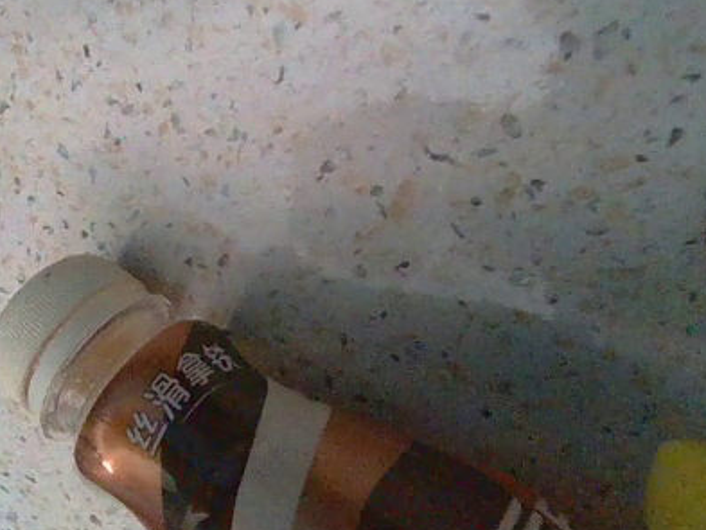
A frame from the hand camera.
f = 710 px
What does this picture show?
A brown drink bottle with a white cap lies on a pale speckled surface, with part of something yellow at the right edge.

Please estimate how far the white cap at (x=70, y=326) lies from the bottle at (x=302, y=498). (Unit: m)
around 0.051 meters

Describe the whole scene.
A bottle with a brown and dark label and a ridged white cap lies at the lower left on a light surface speckled with grey and tan flecks. Shadows fall across the surface beside and above the bottle, and a bit of a yellow object shows at the lower right edge.

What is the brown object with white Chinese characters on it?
A drink bottle

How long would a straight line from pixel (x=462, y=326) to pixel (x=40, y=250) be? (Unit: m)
around 0.095 meters

